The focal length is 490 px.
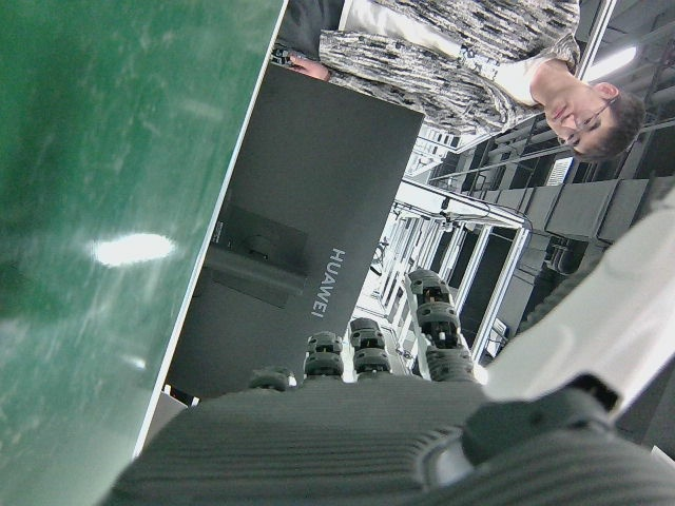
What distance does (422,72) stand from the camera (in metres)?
1.352

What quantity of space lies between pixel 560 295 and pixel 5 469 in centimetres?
15.9

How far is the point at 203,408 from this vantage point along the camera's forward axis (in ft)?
0.315

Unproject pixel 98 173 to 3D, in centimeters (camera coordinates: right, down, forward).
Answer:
(-6.9, -2.4, 14.0)

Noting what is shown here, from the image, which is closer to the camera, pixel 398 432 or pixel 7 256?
pixel 398 432

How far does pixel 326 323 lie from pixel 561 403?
645 millimetres

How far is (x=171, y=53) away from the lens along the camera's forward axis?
0.524 feet

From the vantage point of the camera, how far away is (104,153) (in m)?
0.140

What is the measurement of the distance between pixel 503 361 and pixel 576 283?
0.018 m

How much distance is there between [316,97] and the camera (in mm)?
658

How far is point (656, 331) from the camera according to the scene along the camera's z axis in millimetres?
73

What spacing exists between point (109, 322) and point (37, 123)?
9.7 centimetres

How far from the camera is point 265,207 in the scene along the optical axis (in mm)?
691

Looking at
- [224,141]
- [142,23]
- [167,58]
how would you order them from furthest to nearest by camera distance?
[224,141] > [167,58] > [142,23]

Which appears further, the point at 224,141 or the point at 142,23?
the point at 224,141

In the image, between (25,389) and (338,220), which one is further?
(338,220)

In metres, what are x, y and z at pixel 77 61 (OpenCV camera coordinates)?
(-0.061, -0.046, 0.114)

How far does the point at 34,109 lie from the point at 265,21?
18.3cm

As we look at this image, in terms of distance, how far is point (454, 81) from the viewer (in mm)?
1367

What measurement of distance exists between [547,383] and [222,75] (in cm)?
19.4

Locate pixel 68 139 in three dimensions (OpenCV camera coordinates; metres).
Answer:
(-0.067, -0.029, 0.120)

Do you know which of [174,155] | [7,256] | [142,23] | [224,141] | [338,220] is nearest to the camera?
[7,256]

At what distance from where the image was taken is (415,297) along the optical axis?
20.3 cm
